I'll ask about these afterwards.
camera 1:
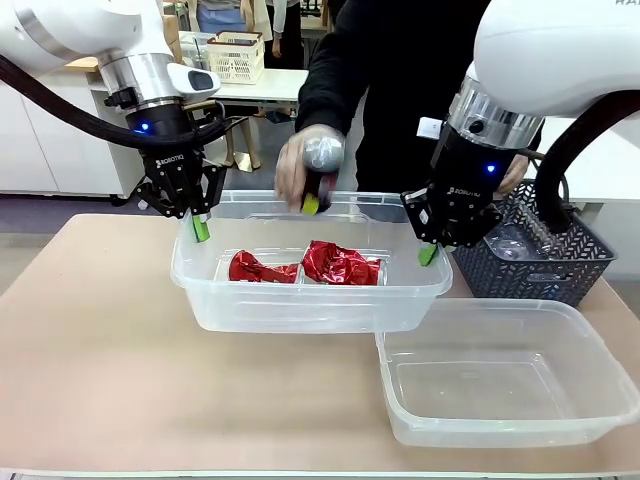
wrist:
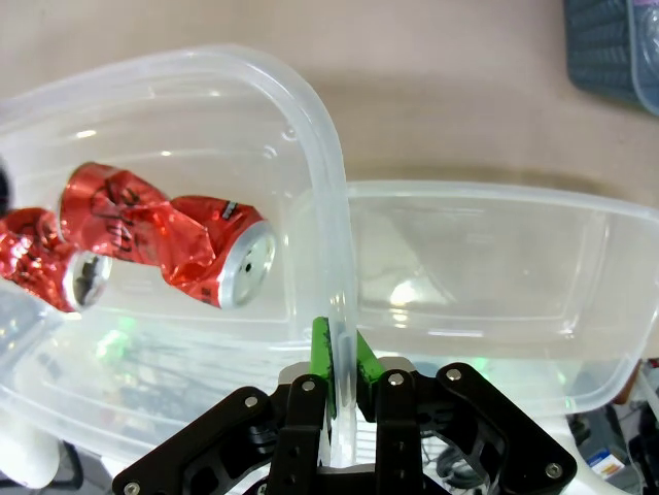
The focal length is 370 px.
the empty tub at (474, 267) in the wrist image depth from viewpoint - 35.5 centimetres
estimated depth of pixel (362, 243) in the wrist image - 36.2 centimetres
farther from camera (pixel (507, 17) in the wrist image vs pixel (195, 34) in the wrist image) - pixel (195, 34) in the wrist image
